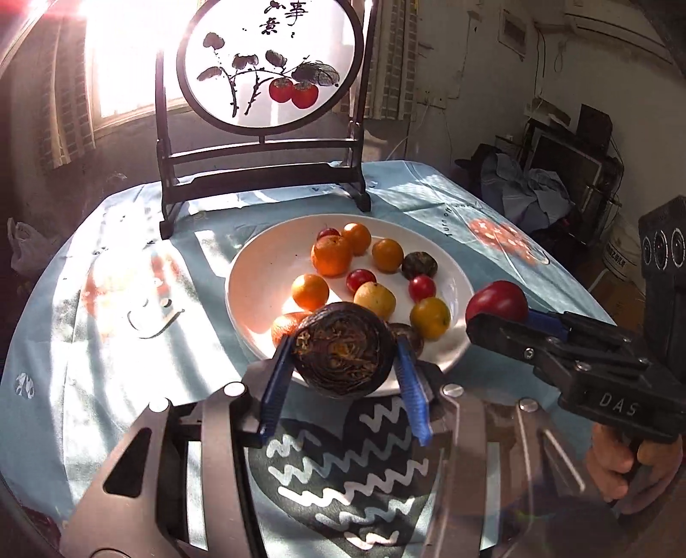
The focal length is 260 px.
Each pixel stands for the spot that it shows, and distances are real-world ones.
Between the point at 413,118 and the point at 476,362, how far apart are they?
0.989 meters

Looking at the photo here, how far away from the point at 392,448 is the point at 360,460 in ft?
0.084

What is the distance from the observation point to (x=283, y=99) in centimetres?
34.9

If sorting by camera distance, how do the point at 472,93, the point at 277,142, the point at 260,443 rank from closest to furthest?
the point at 260,443 → the point at 277,142 → the point at 472,93

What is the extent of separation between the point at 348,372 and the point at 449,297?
0.702ft

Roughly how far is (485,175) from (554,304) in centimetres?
90.9

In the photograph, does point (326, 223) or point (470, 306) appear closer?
point (470, 306)

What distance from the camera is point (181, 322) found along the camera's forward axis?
0.748ft

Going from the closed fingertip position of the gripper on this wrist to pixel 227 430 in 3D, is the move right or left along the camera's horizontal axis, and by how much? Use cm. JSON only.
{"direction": "left", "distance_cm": 3.1}

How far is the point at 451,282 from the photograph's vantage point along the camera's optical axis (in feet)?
0.948

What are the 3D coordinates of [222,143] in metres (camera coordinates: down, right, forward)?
(-0.495, -0.463, 0.848)

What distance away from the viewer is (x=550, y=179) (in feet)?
3.071

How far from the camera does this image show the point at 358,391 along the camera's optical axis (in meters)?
0.103

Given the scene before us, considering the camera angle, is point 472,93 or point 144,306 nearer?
point 144,306

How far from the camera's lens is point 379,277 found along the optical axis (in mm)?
309

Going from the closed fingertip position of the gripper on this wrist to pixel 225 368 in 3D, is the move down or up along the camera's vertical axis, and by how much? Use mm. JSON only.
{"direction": "down", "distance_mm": 48}

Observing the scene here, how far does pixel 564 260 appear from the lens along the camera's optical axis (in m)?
0.749

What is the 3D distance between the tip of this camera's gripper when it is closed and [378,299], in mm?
110

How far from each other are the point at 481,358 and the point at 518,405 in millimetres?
191

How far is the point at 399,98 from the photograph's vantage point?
32.83 inches

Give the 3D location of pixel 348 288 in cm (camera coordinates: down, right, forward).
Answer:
(1.6, 0.5, 27.5)

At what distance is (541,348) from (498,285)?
0.048 meters

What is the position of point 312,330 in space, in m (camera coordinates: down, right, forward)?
(0.024, -0.013, 0.108)

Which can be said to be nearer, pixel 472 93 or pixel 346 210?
pixel 346 210

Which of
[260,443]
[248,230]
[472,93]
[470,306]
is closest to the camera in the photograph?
[260,443]

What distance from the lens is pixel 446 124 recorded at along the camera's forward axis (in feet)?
3.610

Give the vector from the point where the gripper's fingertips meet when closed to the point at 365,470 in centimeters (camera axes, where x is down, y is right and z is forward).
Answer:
(10.7, 1.7, 2.0)
